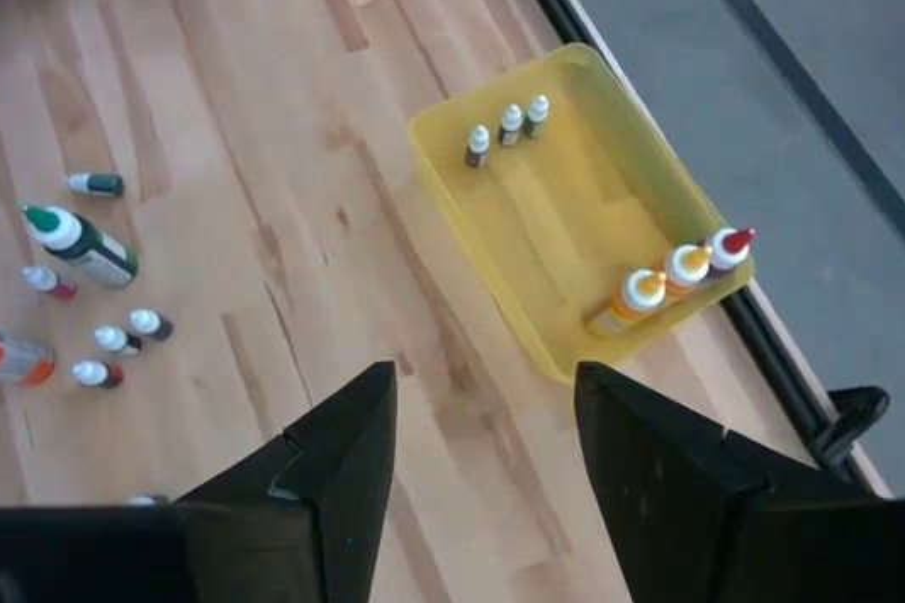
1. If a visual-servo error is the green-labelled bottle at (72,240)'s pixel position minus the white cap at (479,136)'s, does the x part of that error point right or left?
left
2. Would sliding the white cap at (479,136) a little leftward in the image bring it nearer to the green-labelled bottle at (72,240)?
yes
